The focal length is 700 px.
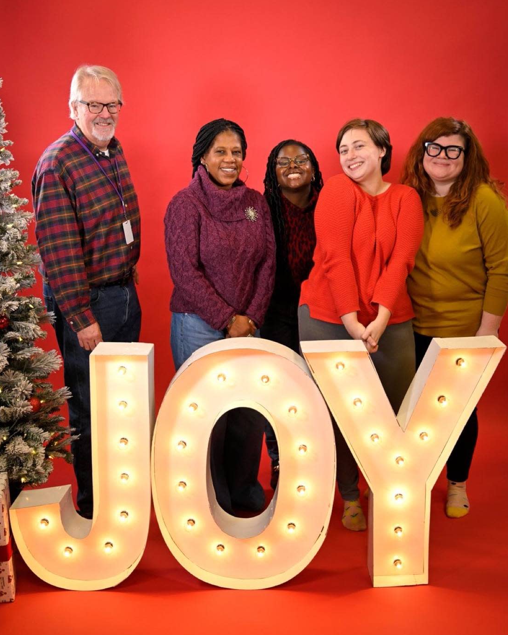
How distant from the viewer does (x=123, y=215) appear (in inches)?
115

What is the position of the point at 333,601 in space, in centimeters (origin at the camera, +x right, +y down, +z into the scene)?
(27, 97, 239)

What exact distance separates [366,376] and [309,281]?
0.61 meters

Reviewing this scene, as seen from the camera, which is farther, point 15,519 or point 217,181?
point 217,181

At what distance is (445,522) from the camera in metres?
2.98

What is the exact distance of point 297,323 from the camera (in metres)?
3.26

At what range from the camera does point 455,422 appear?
7.91 ft

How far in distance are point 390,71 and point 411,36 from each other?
207 millimetres

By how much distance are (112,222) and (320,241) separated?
871mm

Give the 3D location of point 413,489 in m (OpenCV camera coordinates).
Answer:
(0.56, 0.60, 2.43)

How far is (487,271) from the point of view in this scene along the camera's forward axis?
290 centimetres

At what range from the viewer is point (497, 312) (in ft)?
9.50

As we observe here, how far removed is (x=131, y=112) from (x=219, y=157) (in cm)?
123

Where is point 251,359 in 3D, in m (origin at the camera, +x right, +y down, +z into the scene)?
(-0.01, 0.14, 2.34)

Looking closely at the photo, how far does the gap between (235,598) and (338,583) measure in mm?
384

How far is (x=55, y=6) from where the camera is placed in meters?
3.65

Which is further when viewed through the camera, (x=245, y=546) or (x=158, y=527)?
(x=158, y=527)

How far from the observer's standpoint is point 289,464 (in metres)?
2.39

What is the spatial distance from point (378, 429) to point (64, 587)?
4.02 feet

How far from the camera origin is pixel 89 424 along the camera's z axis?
3.00 m
